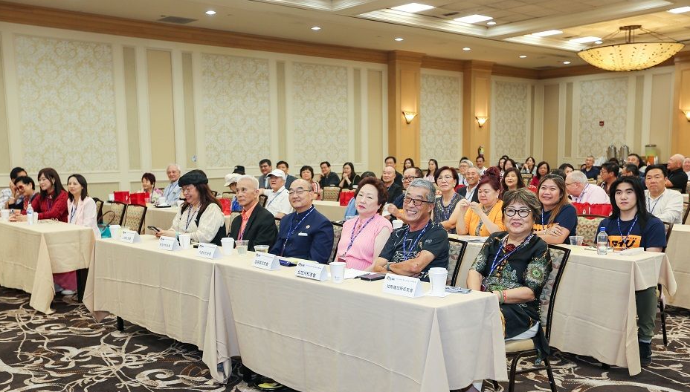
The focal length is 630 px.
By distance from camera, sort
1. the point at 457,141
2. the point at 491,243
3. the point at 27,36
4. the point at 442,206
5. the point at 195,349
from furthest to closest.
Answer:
the point at 457,141, the point at 27,36, the point at 442,206, the point at 195,349, the point at 491,243

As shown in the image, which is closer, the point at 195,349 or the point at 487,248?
the point at 487,248

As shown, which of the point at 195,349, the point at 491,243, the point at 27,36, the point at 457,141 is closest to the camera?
the point at 491,243

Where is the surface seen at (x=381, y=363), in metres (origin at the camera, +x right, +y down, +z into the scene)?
(0.17, 0.75, 2.82)

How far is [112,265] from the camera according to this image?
4.76 m

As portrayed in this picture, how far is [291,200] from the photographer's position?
448 centimetres

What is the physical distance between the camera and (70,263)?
5.74 m

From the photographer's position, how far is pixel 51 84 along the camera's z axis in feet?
31.9

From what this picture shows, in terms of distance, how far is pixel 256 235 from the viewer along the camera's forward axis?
15.4 ft

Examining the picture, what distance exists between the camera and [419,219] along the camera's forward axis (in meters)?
3.63

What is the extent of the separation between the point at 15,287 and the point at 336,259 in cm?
374

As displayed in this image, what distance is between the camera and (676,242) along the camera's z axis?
5.17 metres

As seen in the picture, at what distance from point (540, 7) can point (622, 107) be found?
7538 mm

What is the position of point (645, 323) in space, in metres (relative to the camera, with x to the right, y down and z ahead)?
(1.92, 0.81, 4.00)

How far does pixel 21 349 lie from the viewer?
14.9 feet

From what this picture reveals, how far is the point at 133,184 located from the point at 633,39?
35.9ft

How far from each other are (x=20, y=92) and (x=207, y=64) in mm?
3197

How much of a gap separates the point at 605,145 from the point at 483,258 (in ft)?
49.5

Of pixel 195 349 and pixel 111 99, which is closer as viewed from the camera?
pixel 195 349

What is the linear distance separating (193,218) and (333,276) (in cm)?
232

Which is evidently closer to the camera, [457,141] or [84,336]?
[84,336]

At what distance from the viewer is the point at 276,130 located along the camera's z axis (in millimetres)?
12420

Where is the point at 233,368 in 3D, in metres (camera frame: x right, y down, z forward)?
(-0.73, 1.12, 4.05)
